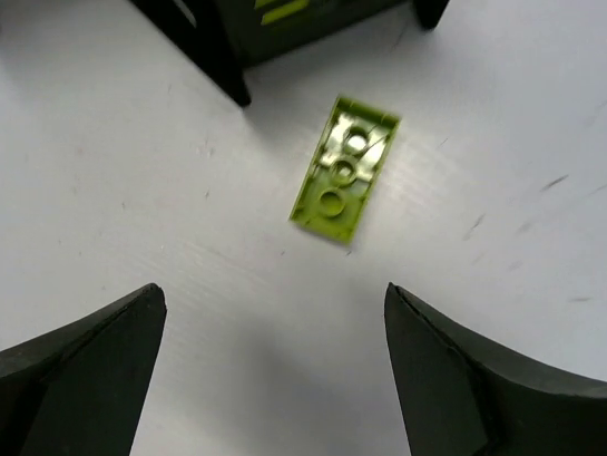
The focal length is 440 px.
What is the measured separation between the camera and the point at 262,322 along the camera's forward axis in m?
0.23

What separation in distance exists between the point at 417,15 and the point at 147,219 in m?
0.18

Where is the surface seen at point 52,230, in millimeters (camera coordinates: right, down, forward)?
(-144, 1, 245)

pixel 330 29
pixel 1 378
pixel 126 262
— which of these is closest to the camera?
pixel 1 378

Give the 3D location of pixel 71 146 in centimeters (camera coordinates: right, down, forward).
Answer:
(-13.1, -4.6, 24.3)

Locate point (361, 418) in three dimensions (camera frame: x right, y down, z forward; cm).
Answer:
(3.1, 10.3, 23.2)

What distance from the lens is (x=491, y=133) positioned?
22.3 centimetres

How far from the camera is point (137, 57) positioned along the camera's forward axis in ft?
0.78

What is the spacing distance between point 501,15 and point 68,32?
9.02 inches

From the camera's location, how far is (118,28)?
0.782ft

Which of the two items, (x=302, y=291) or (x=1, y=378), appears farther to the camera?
(x=302, y=291)

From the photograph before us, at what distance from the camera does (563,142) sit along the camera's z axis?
22.0cm

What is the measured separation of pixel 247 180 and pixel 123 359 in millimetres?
138

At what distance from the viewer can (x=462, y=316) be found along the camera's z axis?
0.741 ft

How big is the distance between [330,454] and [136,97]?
222mm

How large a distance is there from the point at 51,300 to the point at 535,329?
0.27 meters

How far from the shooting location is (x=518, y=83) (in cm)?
22.1

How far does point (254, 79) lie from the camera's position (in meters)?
0.23

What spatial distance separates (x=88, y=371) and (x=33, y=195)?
0.638ft

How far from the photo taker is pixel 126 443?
113 millimetres

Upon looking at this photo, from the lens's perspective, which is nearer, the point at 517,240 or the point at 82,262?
the point at 517,240

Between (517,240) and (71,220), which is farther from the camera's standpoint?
(71,220)

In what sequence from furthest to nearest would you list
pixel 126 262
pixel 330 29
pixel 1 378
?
1. pixel 126 262
2. pixel 330 29
3. pixel 1 378
